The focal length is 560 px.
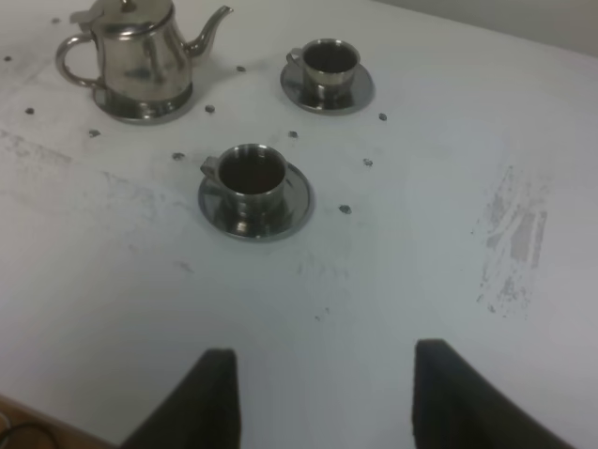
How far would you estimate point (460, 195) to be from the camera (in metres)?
0.500

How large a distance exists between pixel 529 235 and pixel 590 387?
40.5cm

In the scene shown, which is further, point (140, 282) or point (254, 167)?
point (254, 167)

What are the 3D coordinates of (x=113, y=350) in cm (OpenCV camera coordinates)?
(-12.7, 8.6, 38.7)

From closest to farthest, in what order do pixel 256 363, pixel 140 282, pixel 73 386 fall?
pixel 73 386, pixel 256 363, pixel 140 282

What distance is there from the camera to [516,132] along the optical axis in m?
0.560

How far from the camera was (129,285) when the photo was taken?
0.422 m

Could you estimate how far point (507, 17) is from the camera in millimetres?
678

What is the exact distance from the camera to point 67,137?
522 mm

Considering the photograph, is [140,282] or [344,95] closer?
[140,282]

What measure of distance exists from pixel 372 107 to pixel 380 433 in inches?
13.04

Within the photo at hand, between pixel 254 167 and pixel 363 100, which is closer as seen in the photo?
pixel 254 167

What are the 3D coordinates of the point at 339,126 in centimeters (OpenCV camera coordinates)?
(3.9, -9.6, 55.4)

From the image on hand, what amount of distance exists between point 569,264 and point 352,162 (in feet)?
0.654

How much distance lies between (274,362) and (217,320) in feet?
0.172

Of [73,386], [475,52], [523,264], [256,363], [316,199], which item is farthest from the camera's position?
[475,52]

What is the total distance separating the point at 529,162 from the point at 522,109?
0.268ft

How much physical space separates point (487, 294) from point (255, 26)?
41.0 centimetres

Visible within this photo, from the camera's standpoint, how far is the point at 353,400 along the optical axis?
1.221 feet

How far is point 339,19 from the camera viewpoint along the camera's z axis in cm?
68.0

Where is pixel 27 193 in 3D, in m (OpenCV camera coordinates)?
(-0.226, -0.026, 0.476)

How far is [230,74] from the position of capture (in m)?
0.597

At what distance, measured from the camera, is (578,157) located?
0.540 m
